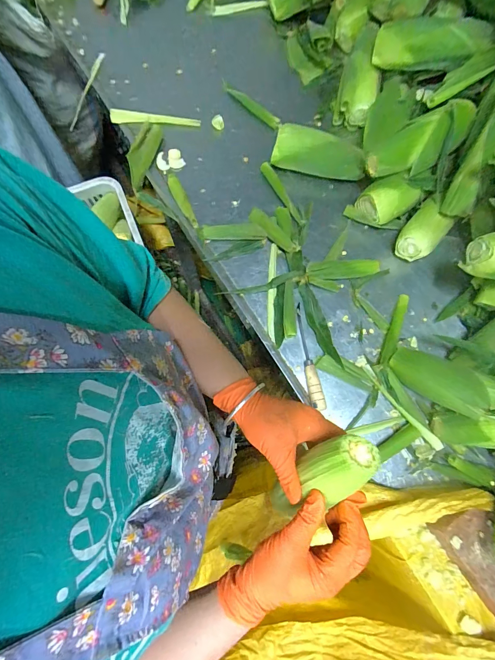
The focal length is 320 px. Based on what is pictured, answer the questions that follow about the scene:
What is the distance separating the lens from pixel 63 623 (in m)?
0.15

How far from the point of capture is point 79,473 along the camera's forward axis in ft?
0.61

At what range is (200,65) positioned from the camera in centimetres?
81.8

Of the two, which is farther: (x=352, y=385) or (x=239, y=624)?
(x=352, y=385)

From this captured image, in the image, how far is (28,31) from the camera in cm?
86.3

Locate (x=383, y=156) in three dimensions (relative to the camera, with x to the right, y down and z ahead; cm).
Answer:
(24.6, -30.2, 64.7)

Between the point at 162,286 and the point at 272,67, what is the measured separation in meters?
0.67

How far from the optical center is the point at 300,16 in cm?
85.4

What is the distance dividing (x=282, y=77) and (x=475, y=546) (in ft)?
3.25

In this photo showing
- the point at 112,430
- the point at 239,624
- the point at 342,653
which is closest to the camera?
the point at 112,430

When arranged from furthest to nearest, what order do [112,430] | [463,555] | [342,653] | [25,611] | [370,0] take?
[370,0] → [342,653] → [463,555] → [112,430] → [25,611]

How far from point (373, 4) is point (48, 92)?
2.905 feet

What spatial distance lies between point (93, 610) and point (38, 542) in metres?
0.06

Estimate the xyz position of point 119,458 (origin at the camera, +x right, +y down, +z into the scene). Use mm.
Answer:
(-89, 92, 211)

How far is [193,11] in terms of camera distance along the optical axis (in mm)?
861

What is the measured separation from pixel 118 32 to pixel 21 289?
875 mm

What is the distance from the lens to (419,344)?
647 mm

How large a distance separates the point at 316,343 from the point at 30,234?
0.49 m

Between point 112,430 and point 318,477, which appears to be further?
point 318,477

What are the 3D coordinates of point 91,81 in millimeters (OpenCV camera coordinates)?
(-356, -547, 818)

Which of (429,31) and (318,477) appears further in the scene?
(429,31)

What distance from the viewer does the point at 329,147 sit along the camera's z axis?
704mm

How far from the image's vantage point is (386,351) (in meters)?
0.62
